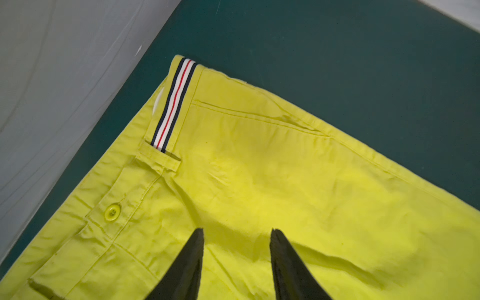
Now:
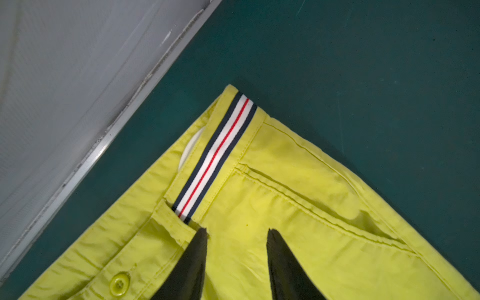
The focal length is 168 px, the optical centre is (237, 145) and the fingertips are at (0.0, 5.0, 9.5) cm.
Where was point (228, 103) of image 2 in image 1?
[177, 65]
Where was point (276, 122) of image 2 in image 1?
[211, 69]
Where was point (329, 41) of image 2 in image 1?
[237, 22]
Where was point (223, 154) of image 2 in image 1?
[181, 96]
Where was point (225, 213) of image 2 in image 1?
[189, 136]
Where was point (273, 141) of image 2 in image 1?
[211, 79]
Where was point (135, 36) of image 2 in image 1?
[116, 46]
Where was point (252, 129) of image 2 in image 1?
[196, 74]
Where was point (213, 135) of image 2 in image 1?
[171, 85]
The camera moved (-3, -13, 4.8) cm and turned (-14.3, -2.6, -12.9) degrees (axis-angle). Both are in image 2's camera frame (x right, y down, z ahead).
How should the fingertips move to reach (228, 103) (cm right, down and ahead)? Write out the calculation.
Match in image 1: (177, 65)
Lens distortion: small
With the camera's turn undone = (177, 65) rotated by (14.3, 2.6, 12.9) degrees = (203, -6)
Disparity in y = -6 − 103 = -109 px
Pixels from centre = -6 − 145 = -151 px
Depth = (focal length × move down − pixels from centre × move ahead) / disparity = (168 × (-13) − (-151) × 4.8) / (-109) = (-2184 − (-724.8)) / (-109) = -1459.2 / (-109) = 13.4 cm
Right of the camera ≈ -0.7 cm
Down from the camera ≈ -3.1 cm
From the fingertips = (right, down, depth) − fingertips = (-0.7, -3.1, 13.4) − (0.0, 5.0, 9.5) = (-0.7, -8.1, 3.9) cm
Between the fingers? no
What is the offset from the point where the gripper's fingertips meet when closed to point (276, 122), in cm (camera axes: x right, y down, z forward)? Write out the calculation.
Match in image 1: (211, 69)
Lens distortion: small
With the camera's turn undone = (211, 69) rotated by (14.3, 2.6, 12.9) degrees = (241, 8)
Disparity in y = 8 − 122 = -114 px
Pixels from centre = 8 − 145 = -137 px
Depth = (focal length × move down − pixels from centre × move ahead) / disparity = (168 × (-13) − (-137) × 4.8) / (-114) = (-2184 − (-657.6)) / (-114) = -1526.4 / (-114) = 13.4 cm
Right of the camera ≈ 3.0 cm
Down from the camera ≈ -1.7 cm
From the fingertips = (right, down, depth) − fingertips = (3.0, -1.7, 13.4) − (0.0, 5.0, 9.5) = (3.0, -6.7, 3.9) cm
Between the fingers? no
